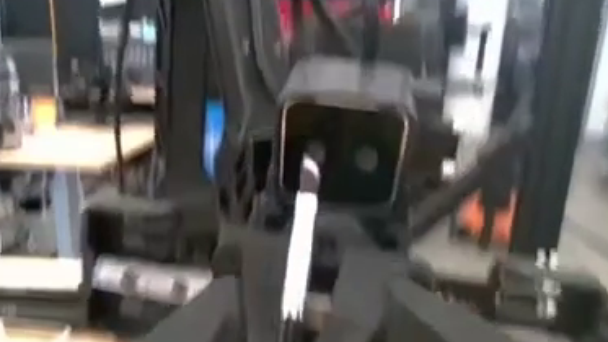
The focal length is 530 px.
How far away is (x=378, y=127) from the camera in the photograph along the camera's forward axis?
187 mm

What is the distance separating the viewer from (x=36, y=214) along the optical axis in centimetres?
243.8

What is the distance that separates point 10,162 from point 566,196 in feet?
5.477

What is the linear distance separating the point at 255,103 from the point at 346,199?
15.0cm

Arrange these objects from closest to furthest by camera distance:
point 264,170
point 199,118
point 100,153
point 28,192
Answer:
point 264,170 → point 199,118 → point 100,153 → point 28,192

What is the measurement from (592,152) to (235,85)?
15.590 ft

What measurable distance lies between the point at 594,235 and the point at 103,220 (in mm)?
4048

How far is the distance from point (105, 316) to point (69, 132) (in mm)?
1791

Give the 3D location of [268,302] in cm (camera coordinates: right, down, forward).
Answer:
(-1.1, 4.0, 15.9)

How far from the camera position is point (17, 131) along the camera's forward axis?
1889 mm

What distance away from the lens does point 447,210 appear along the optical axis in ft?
1.704

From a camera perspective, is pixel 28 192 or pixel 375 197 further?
pixel 28 192

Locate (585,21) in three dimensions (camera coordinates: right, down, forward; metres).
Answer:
(0.240, -0.126, 0.478)

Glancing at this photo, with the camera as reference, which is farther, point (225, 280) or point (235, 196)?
point (235, 196)

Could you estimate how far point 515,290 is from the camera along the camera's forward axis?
0.583 ft

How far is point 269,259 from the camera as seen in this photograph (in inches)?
6.76

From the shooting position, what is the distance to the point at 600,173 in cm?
443.1

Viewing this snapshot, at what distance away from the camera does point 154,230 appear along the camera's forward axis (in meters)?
0.201

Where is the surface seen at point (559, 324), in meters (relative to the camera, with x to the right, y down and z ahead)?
(0.085, 0.052, 0.178)

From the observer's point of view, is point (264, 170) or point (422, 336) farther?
point (264, 170)

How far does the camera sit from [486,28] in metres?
3.539

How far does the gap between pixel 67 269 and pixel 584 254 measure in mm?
3375

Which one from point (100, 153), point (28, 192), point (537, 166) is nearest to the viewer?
point (537, 166)
